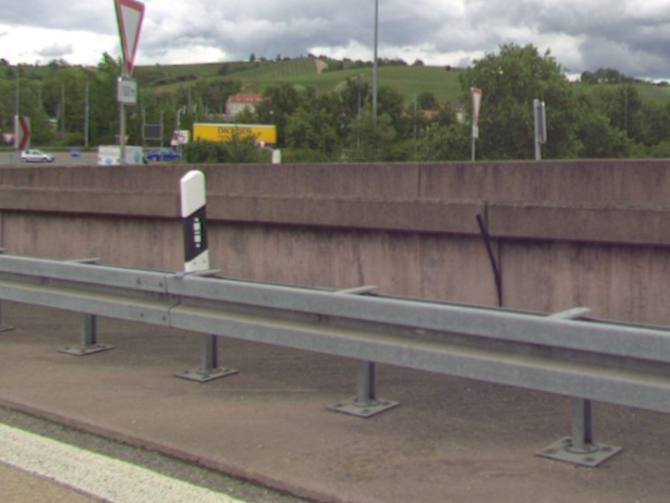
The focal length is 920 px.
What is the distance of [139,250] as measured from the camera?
8.08 m

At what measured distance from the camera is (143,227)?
26.4 ft

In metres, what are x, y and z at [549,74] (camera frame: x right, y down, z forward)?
(18.16, -14.48, 75.81)

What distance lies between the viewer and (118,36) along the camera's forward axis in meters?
12.4

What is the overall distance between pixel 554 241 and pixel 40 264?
18.6 feet

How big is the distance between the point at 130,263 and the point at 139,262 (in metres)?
0.11

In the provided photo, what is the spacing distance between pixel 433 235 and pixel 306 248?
3.82ft

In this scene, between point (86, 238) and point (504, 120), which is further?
point (504, 120)

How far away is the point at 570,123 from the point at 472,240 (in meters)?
72.6

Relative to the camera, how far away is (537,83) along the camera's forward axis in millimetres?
74463

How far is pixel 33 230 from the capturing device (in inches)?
363

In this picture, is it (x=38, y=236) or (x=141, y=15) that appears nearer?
(x=38, y=236)

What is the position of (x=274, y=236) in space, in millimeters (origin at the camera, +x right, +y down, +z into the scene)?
(-411, -118, 6847)

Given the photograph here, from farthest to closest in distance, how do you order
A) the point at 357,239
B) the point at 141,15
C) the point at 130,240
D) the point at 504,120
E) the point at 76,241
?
the point at 504,120 > the point at 141,15 > the point at 76,241 > the point at 130,240 > the point at 357,239

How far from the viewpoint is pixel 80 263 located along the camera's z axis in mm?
8719

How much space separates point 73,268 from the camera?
8.87m

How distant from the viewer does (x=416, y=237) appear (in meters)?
5.86

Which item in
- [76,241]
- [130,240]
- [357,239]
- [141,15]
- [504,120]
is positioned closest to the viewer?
[357,239]

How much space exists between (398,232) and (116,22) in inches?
298

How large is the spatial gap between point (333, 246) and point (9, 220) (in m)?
4.42

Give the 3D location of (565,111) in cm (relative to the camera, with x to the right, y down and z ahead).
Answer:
(1936, -1131, 7522)

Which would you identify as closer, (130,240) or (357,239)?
(357,239)

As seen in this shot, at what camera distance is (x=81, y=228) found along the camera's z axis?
8.69 meters
